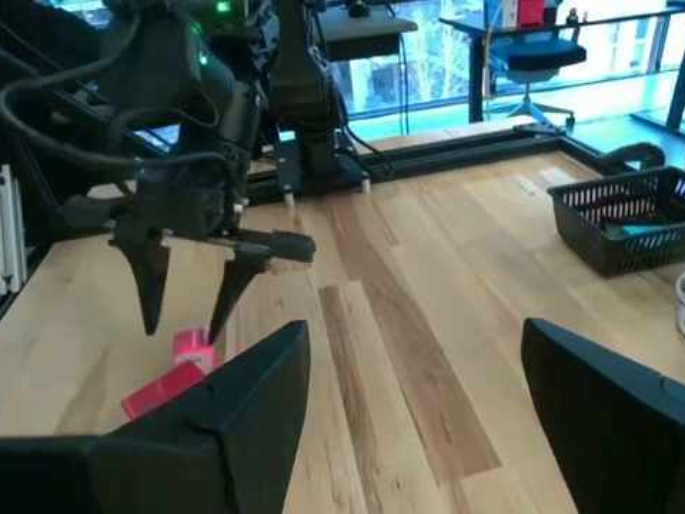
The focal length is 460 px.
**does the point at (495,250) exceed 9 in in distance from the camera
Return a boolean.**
True

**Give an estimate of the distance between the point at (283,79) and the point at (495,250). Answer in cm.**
Around 32.8 cm.

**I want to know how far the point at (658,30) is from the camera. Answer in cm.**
Around 332.8 cm.

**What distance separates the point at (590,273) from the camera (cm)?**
Around 42.7 cm.

